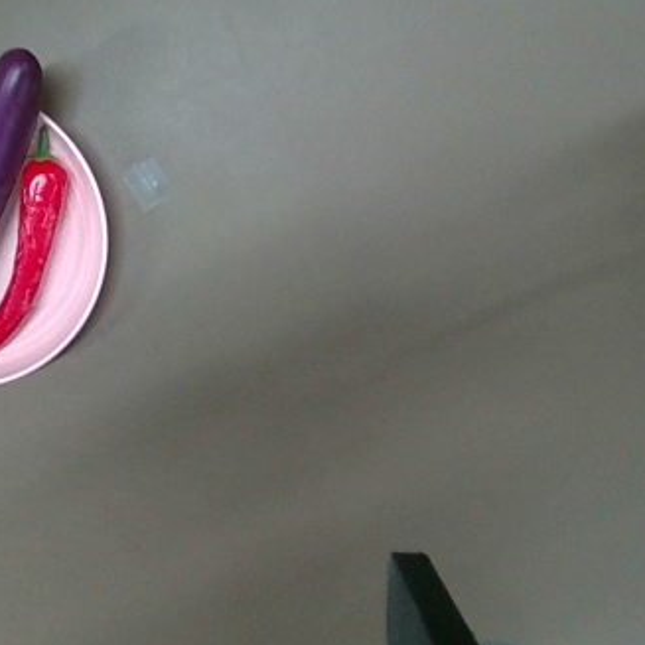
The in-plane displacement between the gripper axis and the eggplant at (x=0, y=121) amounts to 11.7 centimetres left and 12.8 centimetres up.
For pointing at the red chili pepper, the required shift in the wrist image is up.
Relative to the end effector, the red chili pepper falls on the left.
